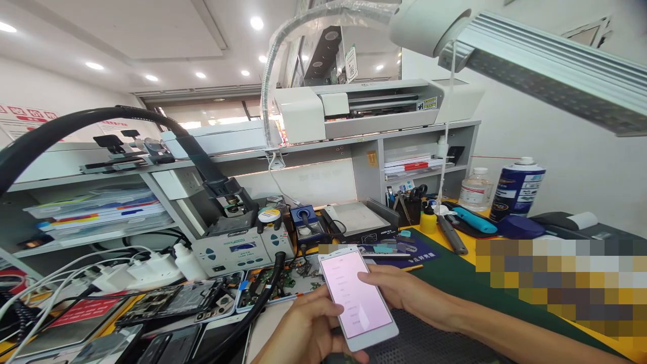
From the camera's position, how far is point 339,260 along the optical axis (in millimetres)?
252

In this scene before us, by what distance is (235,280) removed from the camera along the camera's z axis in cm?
34.7

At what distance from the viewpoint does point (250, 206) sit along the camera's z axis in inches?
15.50

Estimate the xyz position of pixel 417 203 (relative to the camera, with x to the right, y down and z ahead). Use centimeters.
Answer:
(26.7, 8.0, 44.8)

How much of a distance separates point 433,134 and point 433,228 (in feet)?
1.297

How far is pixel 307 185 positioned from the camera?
61.7 centimetres

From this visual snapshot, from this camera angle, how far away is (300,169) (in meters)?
0.581

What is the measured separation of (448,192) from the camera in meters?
0.614

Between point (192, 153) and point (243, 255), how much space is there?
29.5 cm

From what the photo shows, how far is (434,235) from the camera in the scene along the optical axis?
0.417 meters

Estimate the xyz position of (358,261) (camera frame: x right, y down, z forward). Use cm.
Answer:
(5.9, 16.4, 25.1)

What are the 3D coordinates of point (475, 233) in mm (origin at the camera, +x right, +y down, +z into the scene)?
(385, 171, 403)

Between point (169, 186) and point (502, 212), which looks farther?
point (502, 212)

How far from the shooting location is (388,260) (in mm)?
359

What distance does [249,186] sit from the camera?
57.8 centimetres

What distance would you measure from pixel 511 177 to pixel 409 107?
13.77 inches

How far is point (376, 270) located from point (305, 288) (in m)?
0.174

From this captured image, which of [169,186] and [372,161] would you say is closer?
[169,186]

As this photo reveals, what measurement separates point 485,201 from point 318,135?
21.88 inches

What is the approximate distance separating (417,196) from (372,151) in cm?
19.8

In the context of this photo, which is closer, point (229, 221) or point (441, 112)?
point (229, 221)
